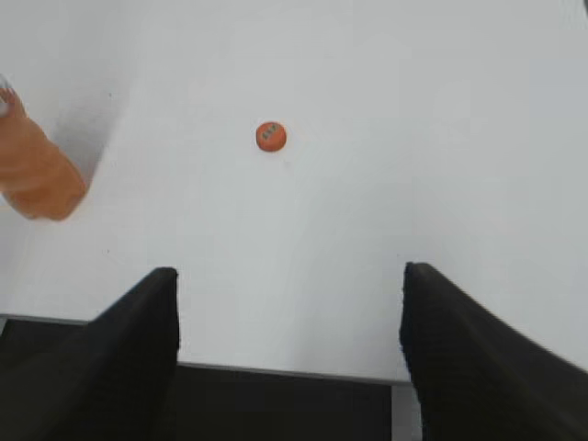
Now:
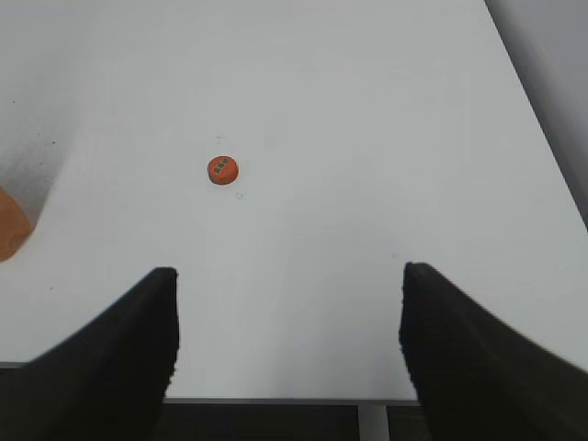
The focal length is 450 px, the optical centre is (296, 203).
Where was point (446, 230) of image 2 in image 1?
[503, 211]
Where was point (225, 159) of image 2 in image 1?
[274, 125]
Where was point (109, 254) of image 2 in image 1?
[159, 218]
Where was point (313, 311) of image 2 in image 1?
[357, 288]
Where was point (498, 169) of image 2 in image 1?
[566, 147]
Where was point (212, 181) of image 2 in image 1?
[259, 148]
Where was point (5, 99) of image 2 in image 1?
[58, 54]
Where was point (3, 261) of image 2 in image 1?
[60, 220]
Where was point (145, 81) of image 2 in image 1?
[195, 38]
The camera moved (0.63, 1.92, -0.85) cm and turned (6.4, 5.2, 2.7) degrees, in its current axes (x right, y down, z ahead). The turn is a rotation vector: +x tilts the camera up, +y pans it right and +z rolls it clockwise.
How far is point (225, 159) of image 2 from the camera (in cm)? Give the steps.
Match in image 1: (274, 125)
Lens distortion: small
Without the rotation = (274, 125) rotated by (-6.4, -5.2, -2.7) degrees = (231, 178)
Shift in y = 178 - 159 = 19 px
Pixels from centre = 178 - 203 = -25 px
Depth = (focal length × move down - pixels from centre × move ahead) / shift = (450 × 1.92 - (-25) × (-0.85)) / 19 = (864 - 21.25) / 19 = 842.75 / 19 = 44.4 cm
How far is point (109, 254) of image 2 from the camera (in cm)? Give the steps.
Match in image 1: (159, 218)
Lens distortion: small
Without the rotation = (159, 218) rotated by (-6.4, -5.2, -2.7) degrees = (113, 278)
Shift in y = 278 - 254 = 24 px
Pixels from centre = 278 - 203 = 75 px
Depth = (focal length × move down - pixels from centre × move ahead) / shift = (450 × 1.92 - 75 × (-0.85)) / 24 = (864 - (-63.75)) / 24 = 927.75 / 24 = 38.7 cm
